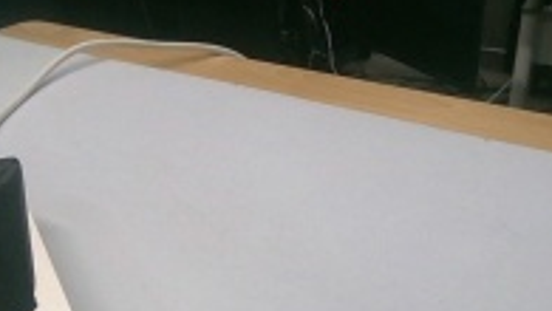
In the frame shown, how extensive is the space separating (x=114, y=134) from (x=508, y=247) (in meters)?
0.271

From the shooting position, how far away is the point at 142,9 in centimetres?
168.3

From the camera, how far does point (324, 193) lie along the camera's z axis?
36.5cm

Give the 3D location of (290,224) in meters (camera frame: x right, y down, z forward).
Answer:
(0.007, 0.038, 0.339)

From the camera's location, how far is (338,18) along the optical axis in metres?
2.294

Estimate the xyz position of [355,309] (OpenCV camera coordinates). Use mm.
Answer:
(35, 69, 280)

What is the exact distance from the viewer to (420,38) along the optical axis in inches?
86.27

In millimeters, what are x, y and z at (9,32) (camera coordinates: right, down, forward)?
(-325, -150, 729)

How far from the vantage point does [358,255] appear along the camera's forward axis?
31.4 cm

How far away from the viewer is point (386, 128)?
1.428 feet

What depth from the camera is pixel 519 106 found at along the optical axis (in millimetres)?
1781

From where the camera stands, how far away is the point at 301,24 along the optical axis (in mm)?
2142

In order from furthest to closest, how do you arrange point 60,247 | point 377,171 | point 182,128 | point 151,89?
1. point 151,89
2. point 182,128
3. point 377,171
4. point 60,247

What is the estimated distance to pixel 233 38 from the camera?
181.7 cm

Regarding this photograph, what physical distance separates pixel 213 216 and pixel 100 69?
272 millimetres

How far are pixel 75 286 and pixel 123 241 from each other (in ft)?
0.129

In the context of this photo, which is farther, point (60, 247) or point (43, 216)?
point (43, 216)

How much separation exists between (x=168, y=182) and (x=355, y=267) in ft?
0.437

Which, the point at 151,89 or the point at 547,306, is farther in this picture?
the point at 151,89

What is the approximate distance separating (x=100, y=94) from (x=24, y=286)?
0.436m

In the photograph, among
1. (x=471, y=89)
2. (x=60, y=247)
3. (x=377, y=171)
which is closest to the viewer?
(x=60, y=247)

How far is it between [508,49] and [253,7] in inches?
36.20
